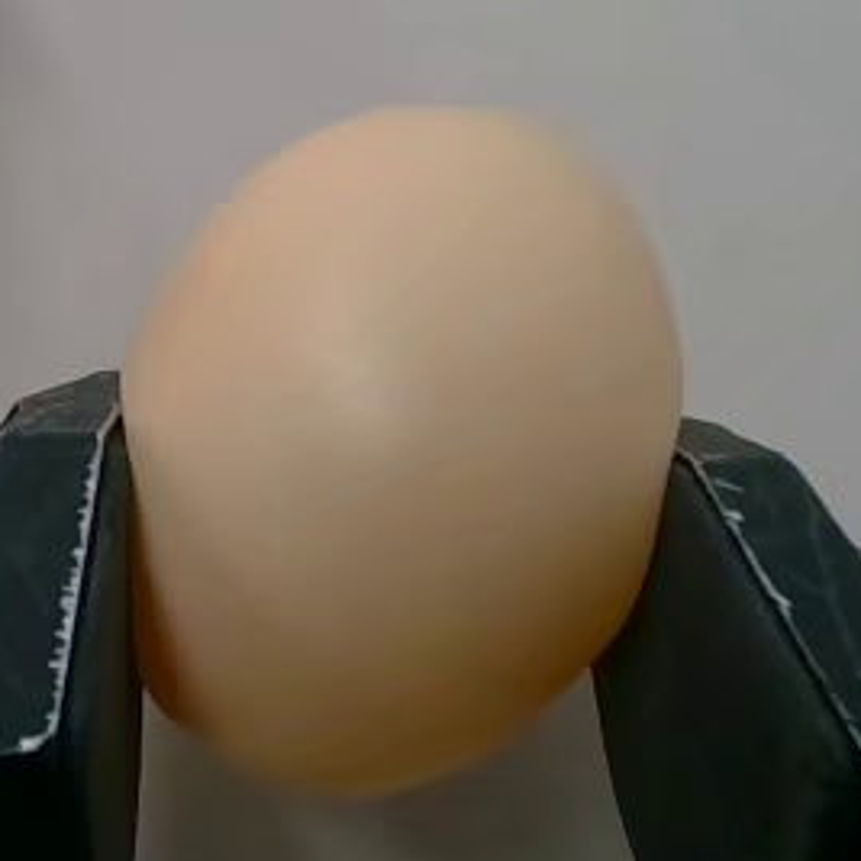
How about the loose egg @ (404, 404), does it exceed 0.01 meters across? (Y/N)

Y

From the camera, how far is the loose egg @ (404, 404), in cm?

7.3 centimeters

